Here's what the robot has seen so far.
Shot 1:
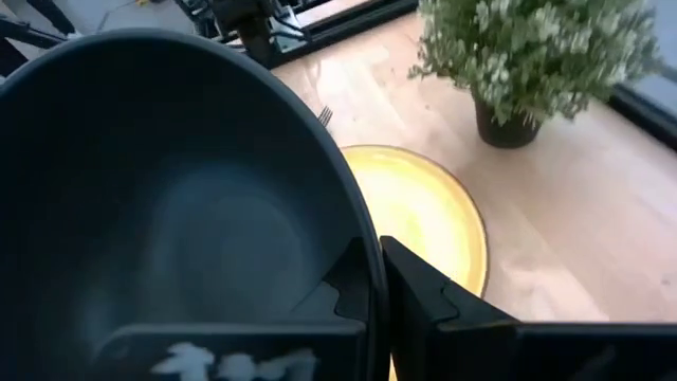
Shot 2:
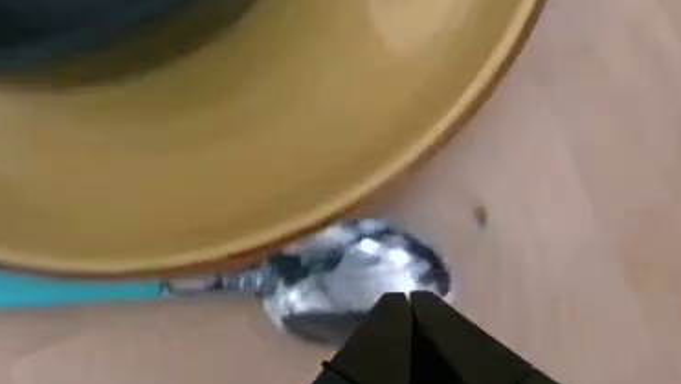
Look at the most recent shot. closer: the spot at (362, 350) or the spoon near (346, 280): the spot at (362, 350)
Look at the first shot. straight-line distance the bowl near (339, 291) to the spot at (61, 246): 132 millimeters
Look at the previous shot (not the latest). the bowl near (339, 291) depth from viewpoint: 68 millimeters
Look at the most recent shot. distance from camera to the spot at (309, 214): 160 millimeters
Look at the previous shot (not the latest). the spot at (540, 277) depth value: 295 millimeters
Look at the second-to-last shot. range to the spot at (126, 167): 139 millimeters
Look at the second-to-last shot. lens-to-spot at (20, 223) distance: 130 millimeters
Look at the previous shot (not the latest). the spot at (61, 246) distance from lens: 138 millimeters
